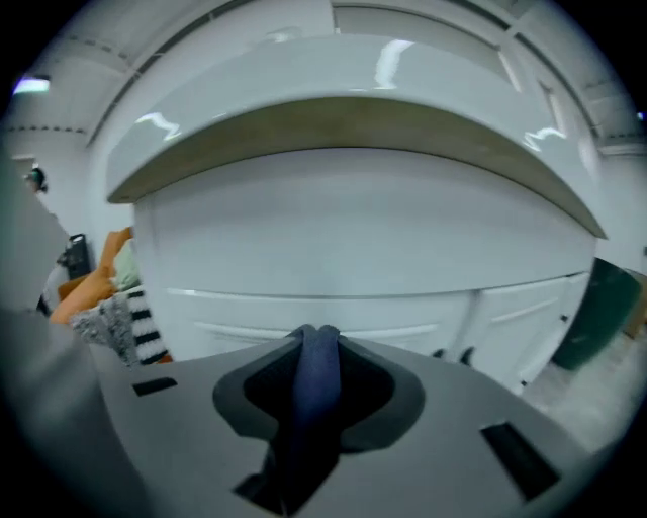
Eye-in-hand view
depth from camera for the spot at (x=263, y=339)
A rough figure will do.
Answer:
approx. 11 cm
